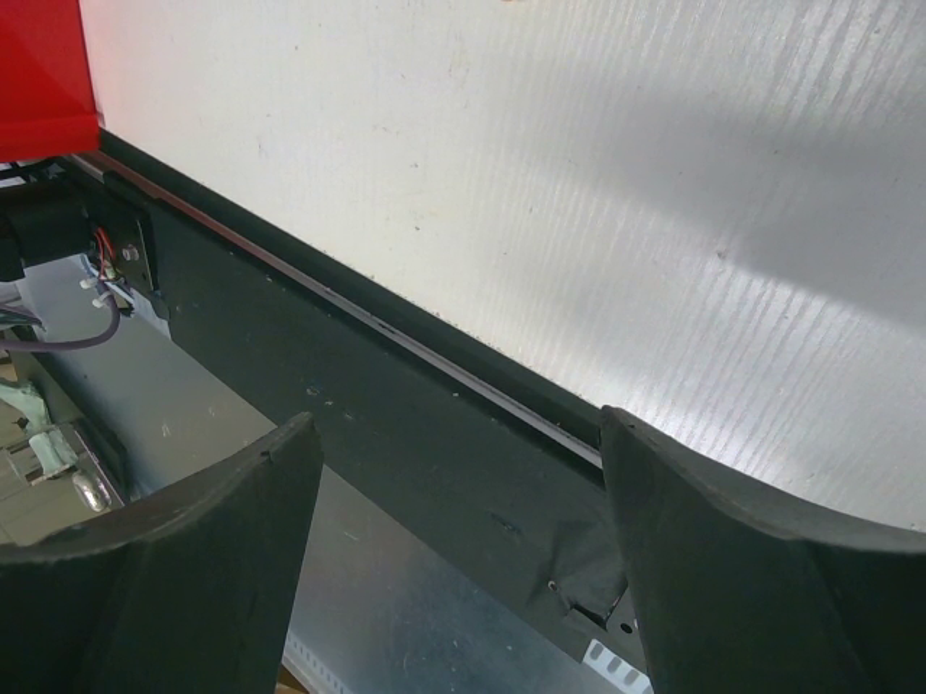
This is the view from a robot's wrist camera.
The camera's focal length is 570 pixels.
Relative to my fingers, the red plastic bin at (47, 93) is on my left.
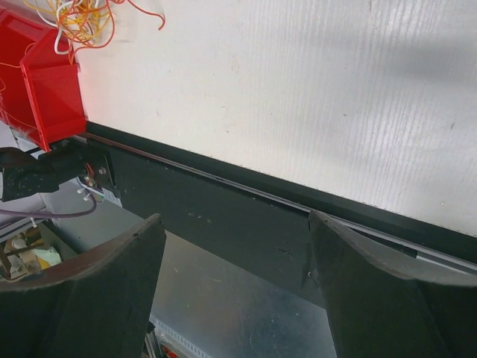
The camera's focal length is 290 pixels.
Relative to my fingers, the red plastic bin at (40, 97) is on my left.
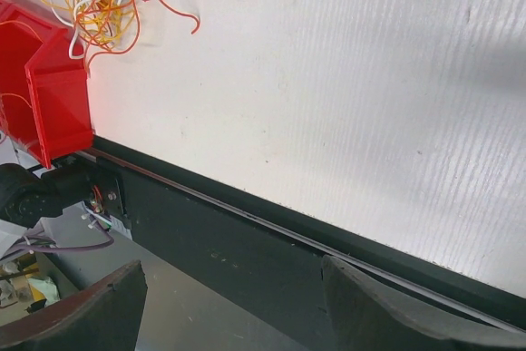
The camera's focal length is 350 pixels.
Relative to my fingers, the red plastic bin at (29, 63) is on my left.
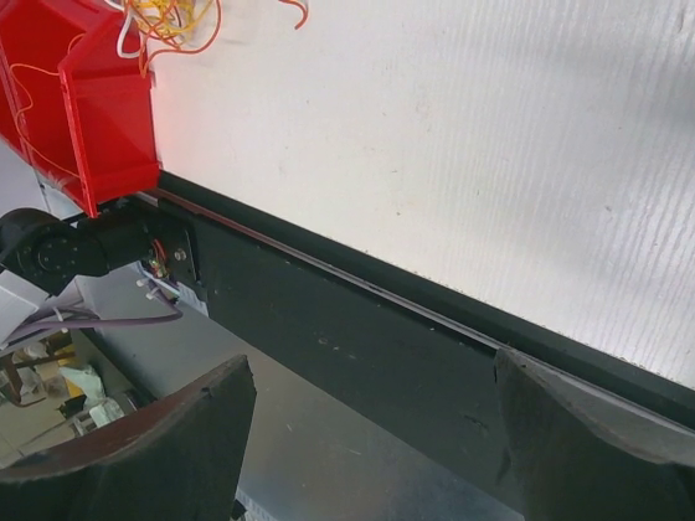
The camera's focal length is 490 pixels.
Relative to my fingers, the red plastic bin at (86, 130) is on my left.
